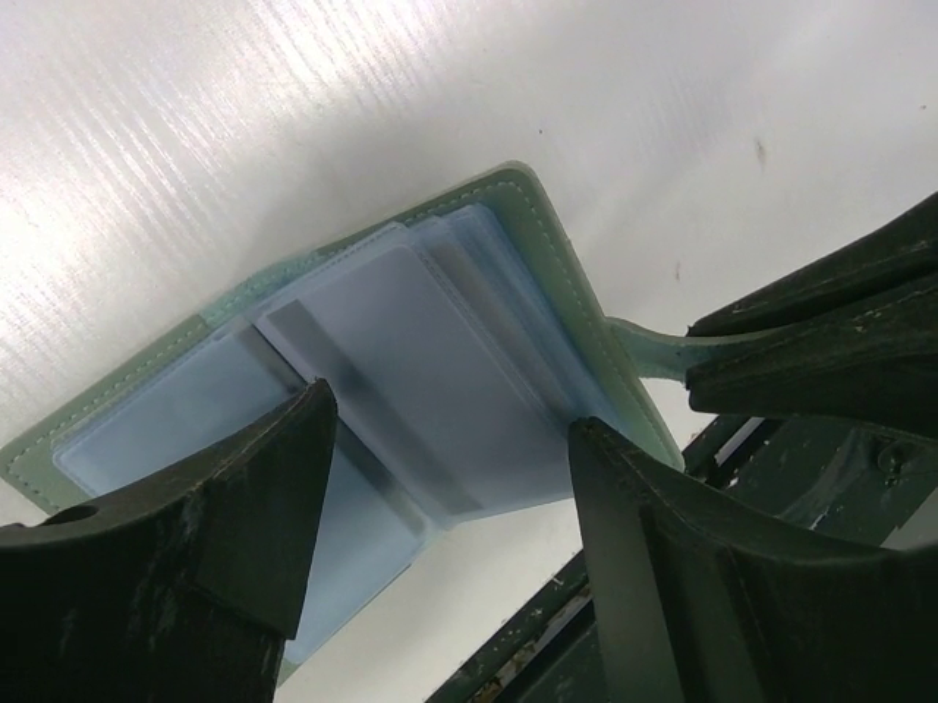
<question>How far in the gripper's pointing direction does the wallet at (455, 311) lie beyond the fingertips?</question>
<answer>1.1 cm</answer>
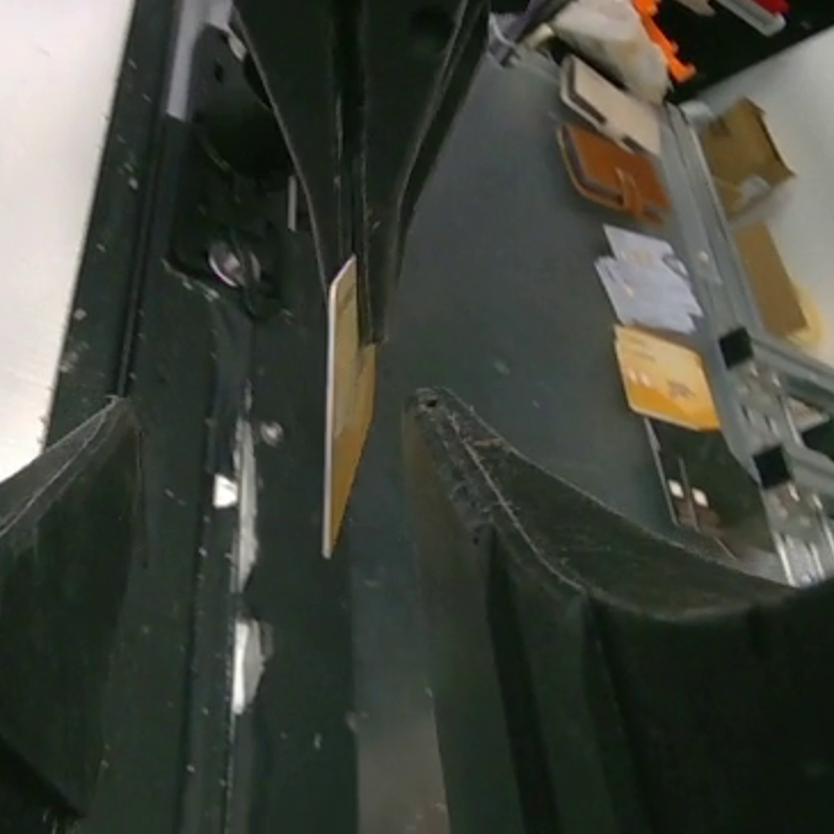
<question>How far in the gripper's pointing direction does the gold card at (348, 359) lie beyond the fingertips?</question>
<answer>3.5 cm</answer>
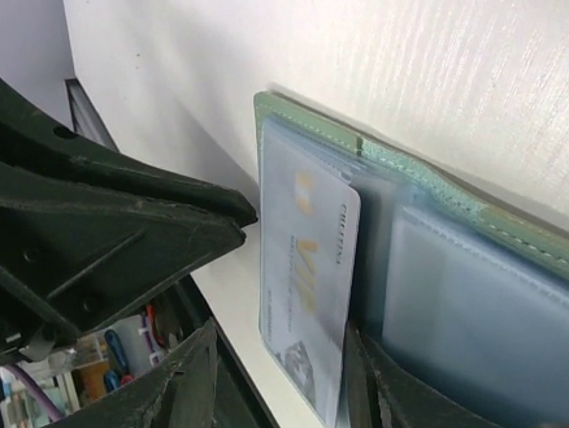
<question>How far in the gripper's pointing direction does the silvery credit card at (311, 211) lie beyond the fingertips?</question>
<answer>2.7 cm</answer>
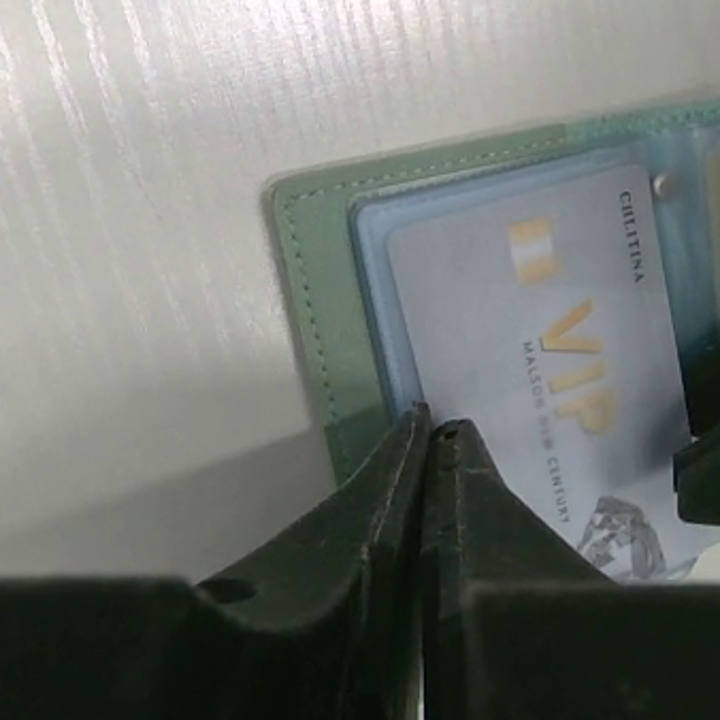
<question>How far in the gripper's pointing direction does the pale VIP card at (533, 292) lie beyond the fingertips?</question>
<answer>2.5 cm</answer>
